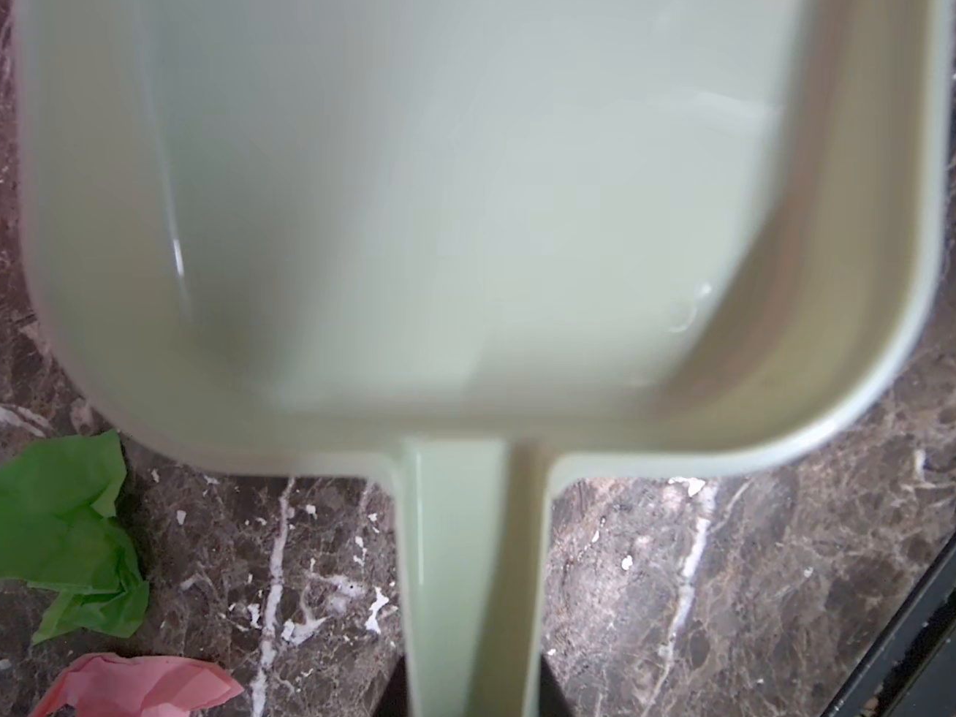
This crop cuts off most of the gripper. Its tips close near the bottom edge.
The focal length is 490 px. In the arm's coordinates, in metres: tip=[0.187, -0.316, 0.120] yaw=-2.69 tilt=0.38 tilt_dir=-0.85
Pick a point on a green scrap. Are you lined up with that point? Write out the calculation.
Green scrap: pixel (37, 530)
Where the gripper would land: (492, 501)
Offset right in the picture ≈ -0.184 m
Offset up in the picture ≈ -0.011 m
Picture right, in the arm's axes = (cos(yaw), sin(yaw)) = (cos(-2.69), sin(-2.69)) = (-0.900, -0.436)
Picture up, in the arm's axes = (-sin(yaw), cos(yaw)) = (0.436, -0.900)
Move = offset right × picture right + offset up × picture up = -0.184 × (-0.900, -0.436) + (-0.011) × (0.436, -0.900) = (0.161, 0.090) m
Goal = tip + move = (0.187, -0.316) + (0.161, 0.090) = (0.348, -0.226) m
Distance to move = √(0.161² + 0.090²) = 0.184 m
Lined up (within 0.02 m)? 0.184 ≥ 0.02, so no
